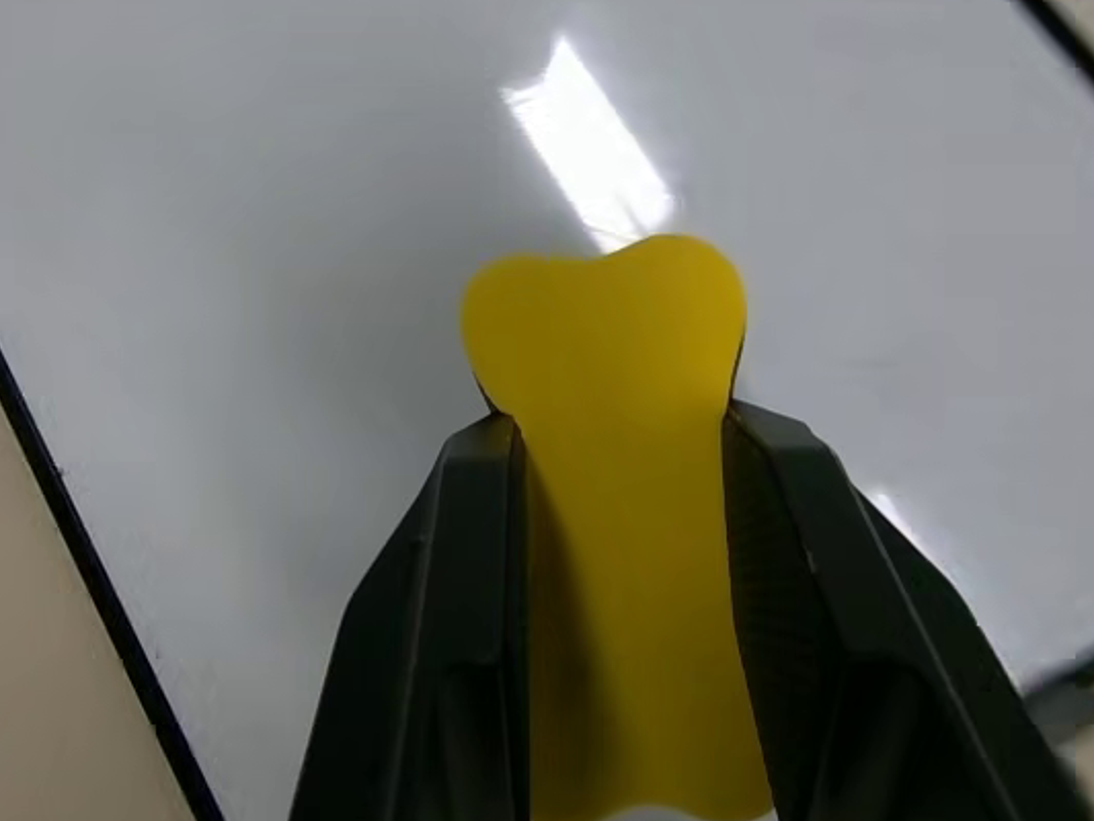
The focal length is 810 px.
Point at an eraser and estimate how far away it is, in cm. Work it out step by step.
Pixel: (600, 354)
Edges: (600, 258), (628, 809)
Span in the image = √((628 - 600)² + (809 - 258)²) = 552 px
True span ≈ 6.3 cm
Distance = focal length × true span / span in the image = 810 × 6.3 / 552 = 9.2 cm
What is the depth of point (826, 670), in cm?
6.3
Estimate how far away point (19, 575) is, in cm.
15.3
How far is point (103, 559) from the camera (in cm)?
15.4
